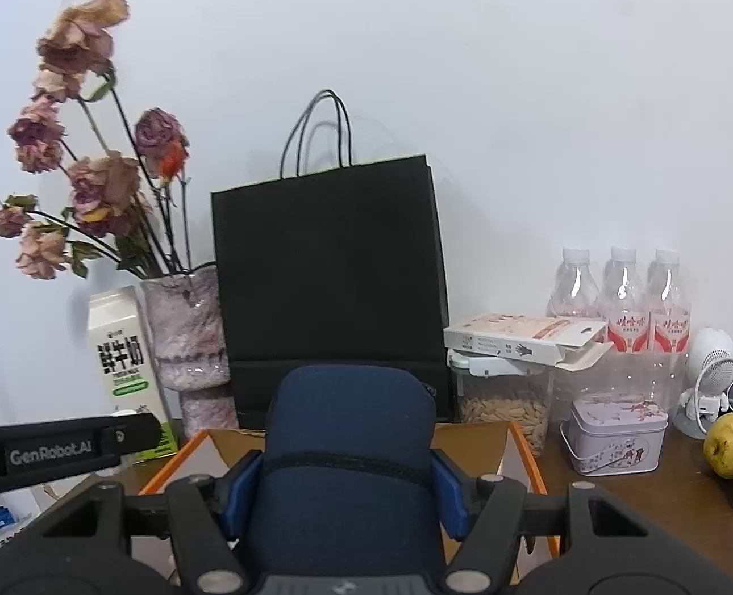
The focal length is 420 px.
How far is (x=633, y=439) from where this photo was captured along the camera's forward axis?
1.165 ft

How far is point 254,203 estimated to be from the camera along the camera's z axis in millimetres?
446

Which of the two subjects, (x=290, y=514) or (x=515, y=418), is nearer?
(x=290, y=514)

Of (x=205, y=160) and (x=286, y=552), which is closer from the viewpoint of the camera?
(x=286, y=552)

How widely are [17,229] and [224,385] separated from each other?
1.352ft

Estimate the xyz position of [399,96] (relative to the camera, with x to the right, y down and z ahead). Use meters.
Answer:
(0.043, -0.254, 0.487)

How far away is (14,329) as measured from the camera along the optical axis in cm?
76.1

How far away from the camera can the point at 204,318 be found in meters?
0.485

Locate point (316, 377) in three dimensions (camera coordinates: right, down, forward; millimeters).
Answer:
(-17, 26, 137)

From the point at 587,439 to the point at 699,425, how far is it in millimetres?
175

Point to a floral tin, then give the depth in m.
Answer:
[615, 438], 0.359 m

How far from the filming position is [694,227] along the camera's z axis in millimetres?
420

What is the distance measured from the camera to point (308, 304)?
44.5cm

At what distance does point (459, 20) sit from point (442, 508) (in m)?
0.548

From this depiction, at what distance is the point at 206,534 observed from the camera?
0.064m

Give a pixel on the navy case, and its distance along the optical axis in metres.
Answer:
(348,449), 0.110 metres

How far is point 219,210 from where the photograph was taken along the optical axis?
0.457m

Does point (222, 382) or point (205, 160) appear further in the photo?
point (205, 160)

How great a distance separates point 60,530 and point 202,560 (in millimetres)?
34
